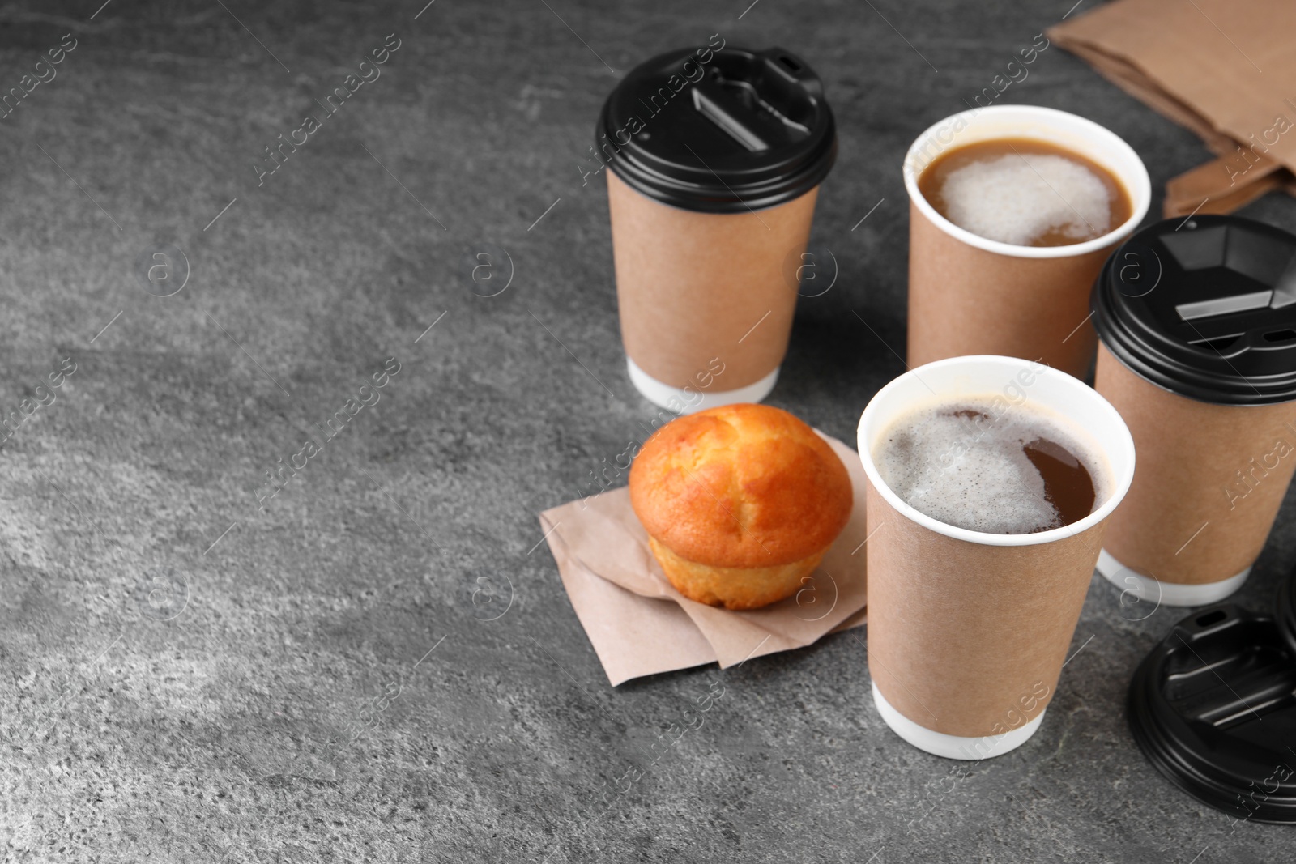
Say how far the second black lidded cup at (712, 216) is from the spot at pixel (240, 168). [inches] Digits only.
11.5
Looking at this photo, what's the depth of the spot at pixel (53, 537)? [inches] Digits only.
27.9
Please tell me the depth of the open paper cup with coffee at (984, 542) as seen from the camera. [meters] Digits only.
0.559
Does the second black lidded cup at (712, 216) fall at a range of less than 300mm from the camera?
no
